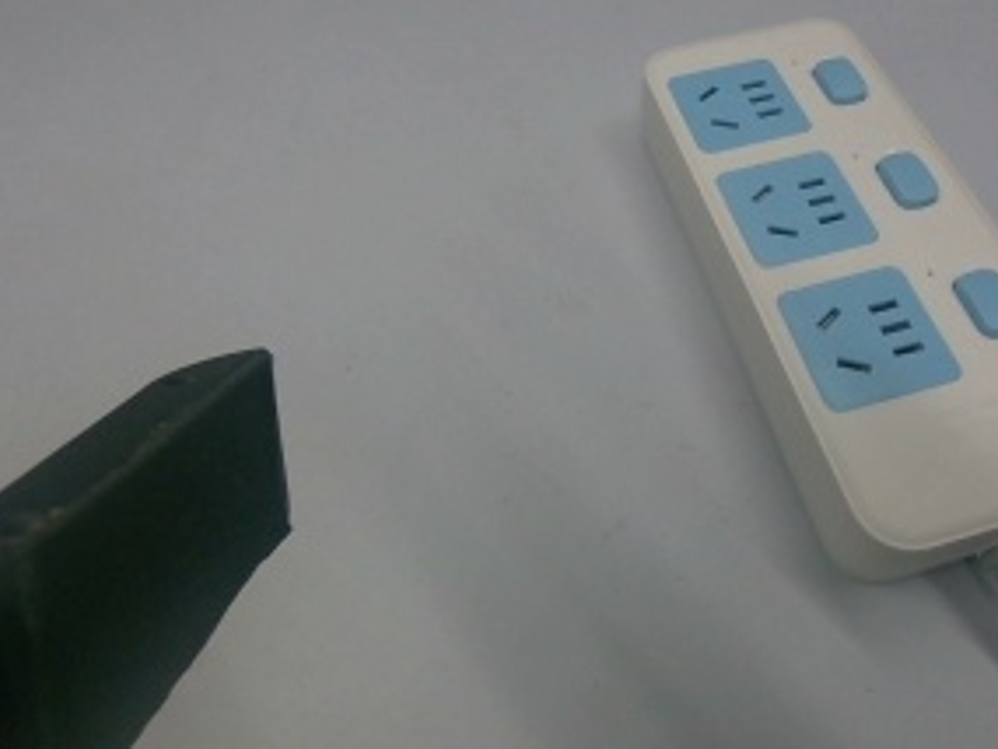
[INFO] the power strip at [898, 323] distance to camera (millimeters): 183
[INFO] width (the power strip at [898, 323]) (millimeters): 73
